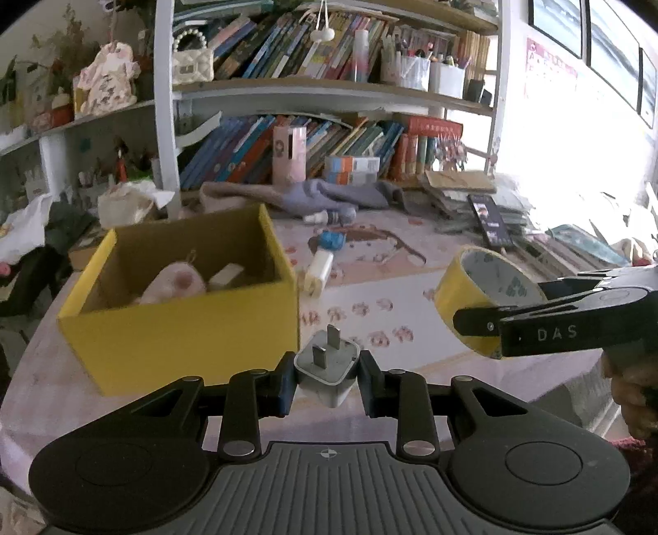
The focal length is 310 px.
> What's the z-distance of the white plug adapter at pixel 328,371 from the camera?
about 12.4 cm
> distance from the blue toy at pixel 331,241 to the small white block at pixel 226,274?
about 22.3 cm
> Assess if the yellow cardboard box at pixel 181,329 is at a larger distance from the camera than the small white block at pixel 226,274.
no
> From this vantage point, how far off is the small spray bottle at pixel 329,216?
about 65.3 cm
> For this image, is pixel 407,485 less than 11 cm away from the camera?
yes
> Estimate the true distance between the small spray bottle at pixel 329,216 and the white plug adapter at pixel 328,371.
about 55.9 cm
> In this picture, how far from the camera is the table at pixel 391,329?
about 39.4 cm
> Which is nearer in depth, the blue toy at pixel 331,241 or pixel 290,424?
pixel 290,424
